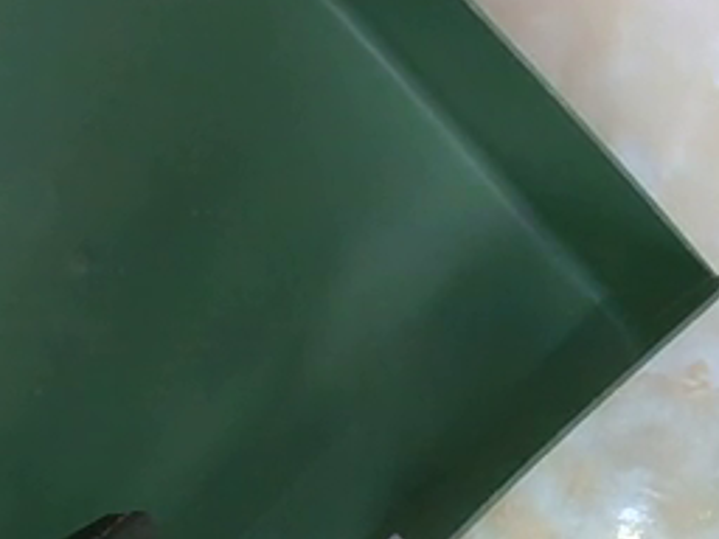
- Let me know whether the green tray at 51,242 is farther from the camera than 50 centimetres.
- No.
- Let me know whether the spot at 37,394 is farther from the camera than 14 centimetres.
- Yes.
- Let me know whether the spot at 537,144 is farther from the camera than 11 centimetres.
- Yes.
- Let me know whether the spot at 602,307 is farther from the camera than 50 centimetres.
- No.
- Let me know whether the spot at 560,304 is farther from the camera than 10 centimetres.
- Yes.
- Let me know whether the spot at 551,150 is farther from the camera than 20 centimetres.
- Yes.
